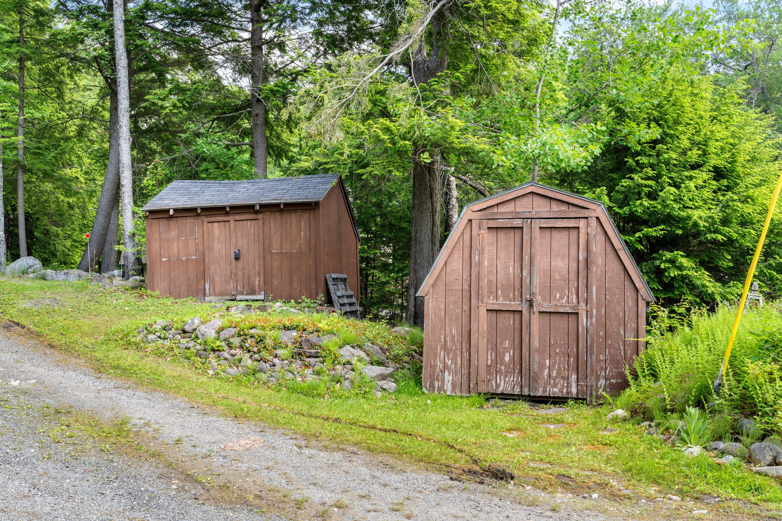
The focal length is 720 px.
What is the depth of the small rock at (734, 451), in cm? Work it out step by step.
Edge pixels: (721, 446), (748, 454)
Physical size ~ 24.0 cm
Size in pixels = sqrt((748 - 721)**2 + (454 - 446)**2) = 28 px
Distance = focal length * physical size / size in pixels = 720 * 24.0 / 28 = 617.1 cm
